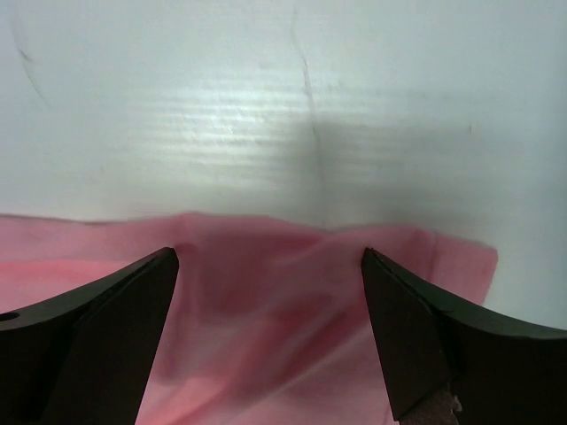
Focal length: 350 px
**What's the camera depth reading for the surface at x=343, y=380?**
Roughly 6.5 inches from the viewpoint.

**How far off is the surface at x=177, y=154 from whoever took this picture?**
5.9 inches.

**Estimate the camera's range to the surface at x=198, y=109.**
Approximately 5.8 inches.

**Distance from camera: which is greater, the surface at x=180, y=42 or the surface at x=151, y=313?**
The surface at x=180, y=42 is further.

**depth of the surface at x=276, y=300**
The depth is 6.2 inches.

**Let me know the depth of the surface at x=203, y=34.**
Close to 5.5 inches.

